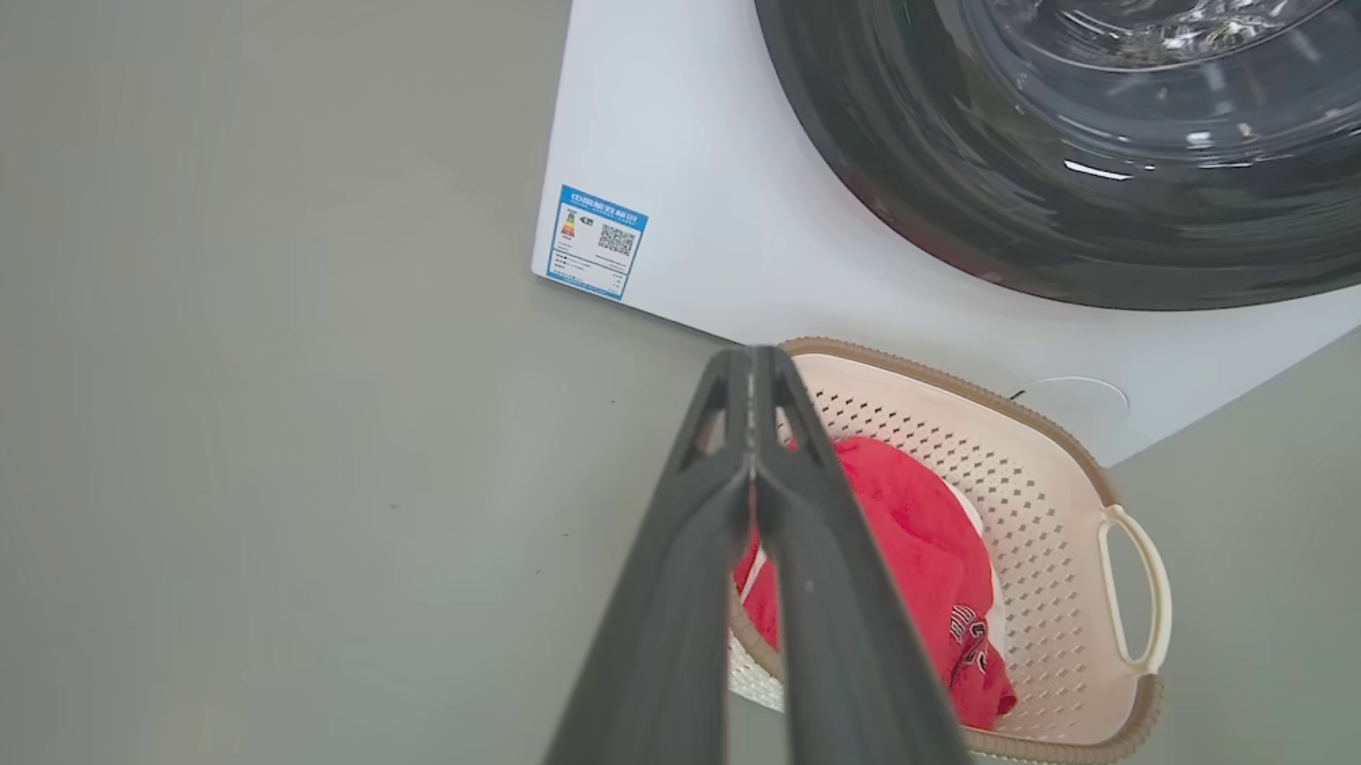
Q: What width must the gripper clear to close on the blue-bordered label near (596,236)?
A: ~0.068 metres.
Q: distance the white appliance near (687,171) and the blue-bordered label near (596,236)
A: ~0.107 metres.
